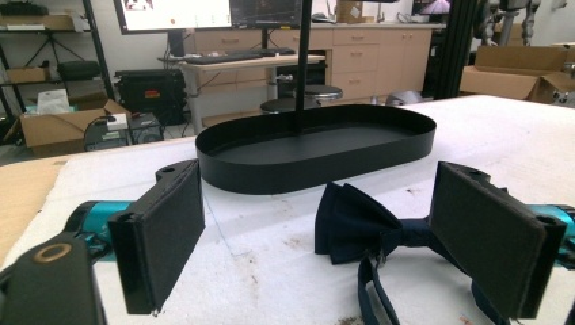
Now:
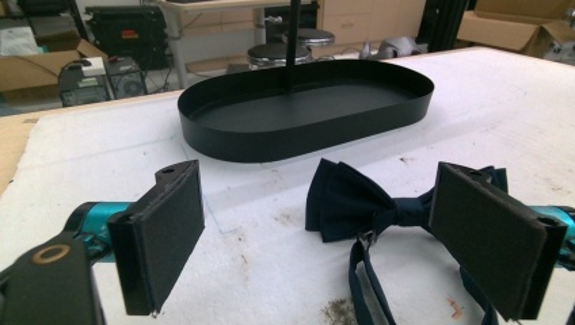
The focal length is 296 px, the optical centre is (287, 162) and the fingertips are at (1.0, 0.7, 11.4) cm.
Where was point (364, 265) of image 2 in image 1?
[374, 284]
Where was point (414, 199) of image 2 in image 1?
[420, 220]
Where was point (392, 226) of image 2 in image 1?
[400, 247]
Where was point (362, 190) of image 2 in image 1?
[369, 211]
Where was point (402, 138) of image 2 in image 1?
[408, 172]
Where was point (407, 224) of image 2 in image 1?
[414, 244]
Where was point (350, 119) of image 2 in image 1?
[356, 153]
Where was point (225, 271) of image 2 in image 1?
[236, 290]
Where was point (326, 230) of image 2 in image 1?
[334, 252]
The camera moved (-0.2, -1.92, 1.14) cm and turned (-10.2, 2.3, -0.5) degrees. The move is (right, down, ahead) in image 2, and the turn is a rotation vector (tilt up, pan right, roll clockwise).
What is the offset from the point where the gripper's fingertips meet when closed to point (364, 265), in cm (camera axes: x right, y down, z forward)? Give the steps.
Same point in image 1: (374, 284)
Lens distortion: small
With the camera's turn undone = (374, 284) rotated by (10.2, -2.3, 0.5) degrees = (356, 226)
Parallax in y = 226 - 265 = -39 px
Pixels from centre = 226 - 162 = 64 px
Depth = (focal length × move down - pixels from centre × move ahead) / parallax = (296 × (-1.92) - 64 × 1.14) / (-39) = (-568.32 - 72.96) / (-39) = -641.28 / (-39) = 16.4 cm
Right of the camera = (x - centre x) × depth / focal length = (364 - 287) × 16.4 / 296 = 4.3 cm
Down from the camera = (y - centre y) × depth / focal length = (265 - 162) × 16.4 / 296 = 5.7 cm
From the fingertips = (right, down, depth) - fingertips = (4.3, 5.7, 16.4) - (1.0, 0.7, 11.4) = (3.3, 5.0, 5.0) cm
If I closed now, would that point be between the fingertips? no
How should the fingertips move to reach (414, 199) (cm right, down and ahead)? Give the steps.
Same point in image 1: (420, 220)
Lens distortion: small
With the camera's turn undone = (420, 220) rotated by (10.2, -2.3, 0.5) degrees = (403, 167)
Parallax in y = 167 - 199 = -32 px
Pixels from centre = 167 - 162 = 5 px
Depth = (focal length × move down - pixels from centre × move ahead) / parallax = (296 × (-1.92) - 5 × 1.14) / (-32) = (-568.32 - 5.7) / (-32) = -574.02 / (-32) = 17.9 cm
Right of the camera = (x - centre x) × depth / focal length = (414 - 287) × 17.9 / 296 = 7.7 cm
Down from the camera = (y - centre y) × depth / focal length = (199 - 162) × 17.9 / 296 = 2.2 cm
From the fingertips = (right, down, depth) - fingertips = (7.7, 2.2, 17.9) - (1.0, 0.7, 11.4) = (6.7, 1.5, 6.5) cm
If I closed now, would that point be between the fingertips? no
